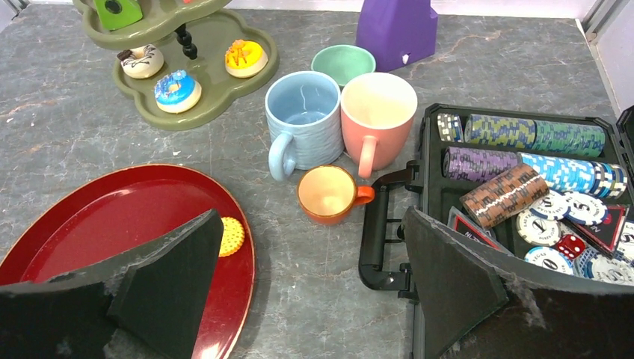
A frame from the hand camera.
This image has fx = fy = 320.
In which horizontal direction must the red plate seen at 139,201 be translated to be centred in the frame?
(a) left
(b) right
(b)
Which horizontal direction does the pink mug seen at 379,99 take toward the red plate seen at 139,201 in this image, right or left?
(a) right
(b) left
(b)
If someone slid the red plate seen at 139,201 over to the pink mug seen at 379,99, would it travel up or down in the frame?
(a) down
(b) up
(b)
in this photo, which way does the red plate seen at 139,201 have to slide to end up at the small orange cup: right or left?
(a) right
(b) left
(a)
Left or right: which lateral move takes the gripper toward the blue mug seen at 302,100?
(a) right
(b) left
(b)
